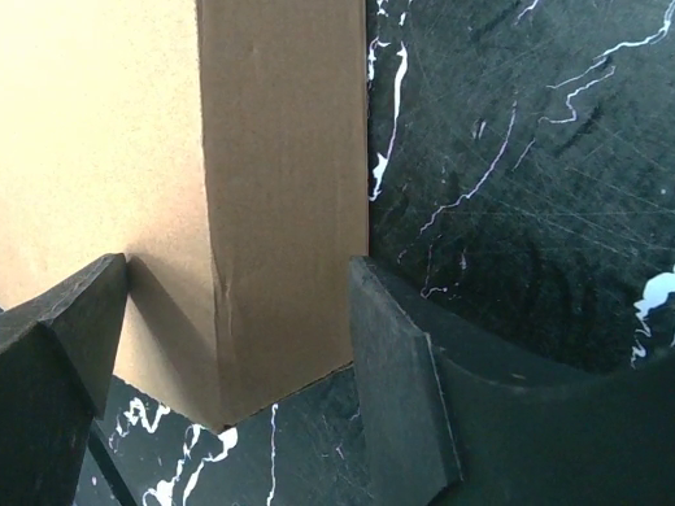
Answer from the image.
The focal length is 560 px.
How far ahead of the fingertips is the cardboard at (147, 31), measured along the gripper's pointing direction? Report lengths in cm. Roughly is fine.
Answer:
3 cm
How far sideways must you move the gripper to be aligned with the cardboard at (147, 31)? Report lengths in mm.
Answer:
Left 19 mm
